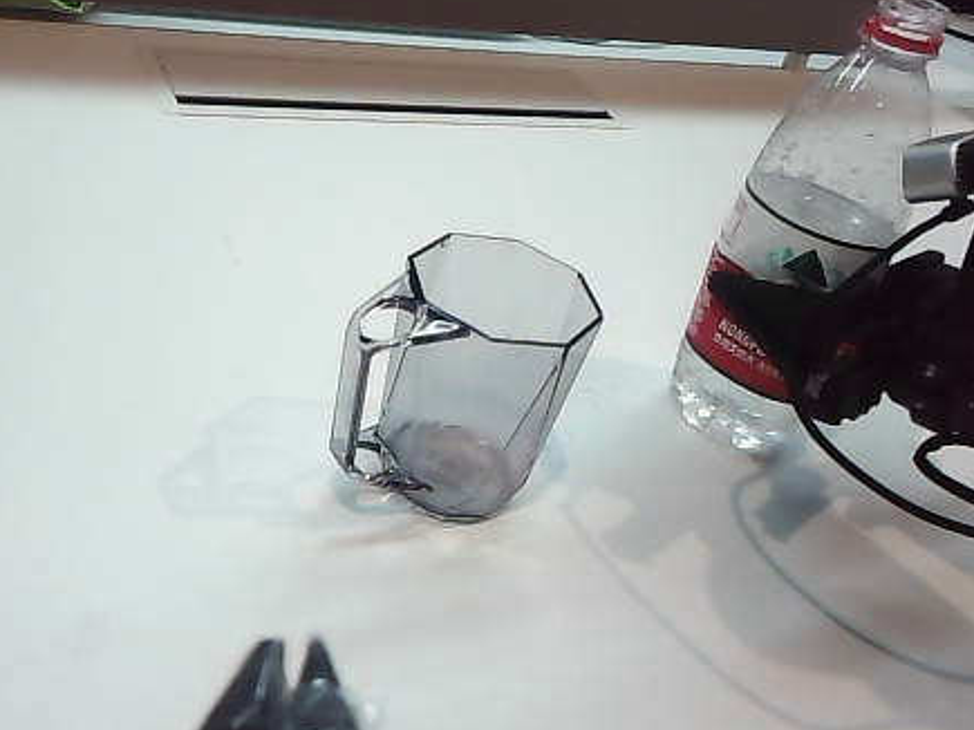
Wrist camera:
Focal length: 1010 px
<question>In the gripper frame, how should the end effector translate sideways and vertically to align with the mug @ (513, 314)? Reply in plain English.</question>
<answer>The alignment correction needed for the mug @ (513, 314) in the gripper's own frame is 6.0 centimetres to the right and 15.0 centimetres down.</answer>
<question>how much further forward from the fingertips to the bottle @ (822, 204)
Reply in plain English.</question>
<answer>Estimated 35.2 centimetres.</answer>
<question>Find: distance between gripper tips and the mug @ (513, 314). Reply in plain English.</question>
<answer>Distance is 35.2 centimetres.</answer>
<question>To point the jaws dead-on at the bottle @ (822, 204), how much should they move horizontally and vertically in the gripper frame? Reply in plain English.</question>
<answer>The gripper should go 19.9 centimetres to the right and 11.5 centimetres down.</answer>
